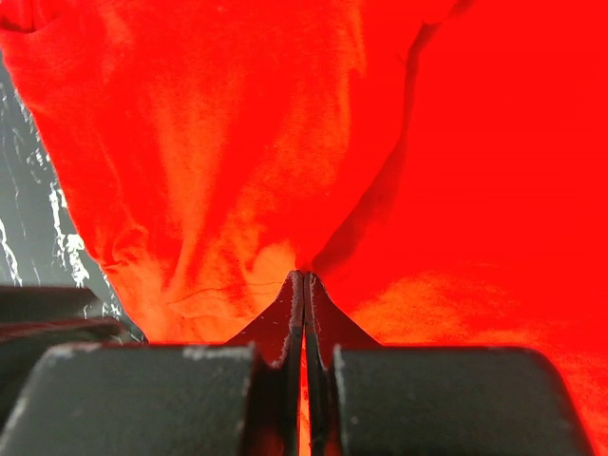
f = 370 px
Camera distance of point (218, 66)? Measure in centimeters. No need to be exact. Maybe 19 cm.
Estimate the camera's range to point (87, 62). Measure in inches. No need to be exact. Depth: 9 in.
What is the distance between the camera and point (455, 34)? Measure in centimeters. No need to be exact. The depth is 14 cm.
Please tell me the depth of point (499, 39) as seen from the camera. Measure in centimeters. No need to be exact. Depth: 14 cm.
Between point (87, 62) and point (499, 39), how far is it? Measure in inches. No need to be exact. They're about 9 in apart.
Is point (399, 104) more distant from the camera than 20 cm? No.
